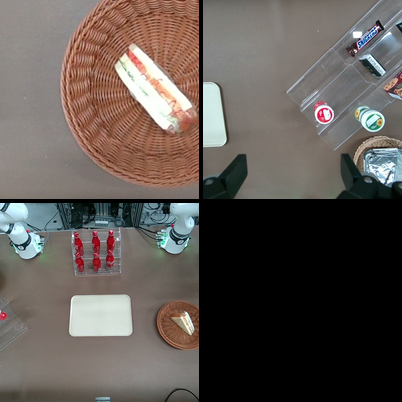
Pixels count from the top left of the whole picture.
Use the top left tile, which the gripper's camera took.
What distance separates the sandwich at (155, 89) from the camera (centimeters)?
52.1 centimeters.
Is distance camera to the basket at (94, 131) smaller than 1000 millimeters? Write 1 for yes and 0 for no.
1
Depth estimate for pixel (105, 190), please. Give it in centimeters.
64.5 centimeters.
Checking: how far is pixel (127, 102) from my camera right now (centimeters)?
61.4 centimeters.
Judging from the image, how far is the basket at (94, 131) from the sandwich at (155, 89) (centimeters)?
13.5 centimeters.
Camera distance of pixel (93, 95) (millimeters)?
620 millimeters.
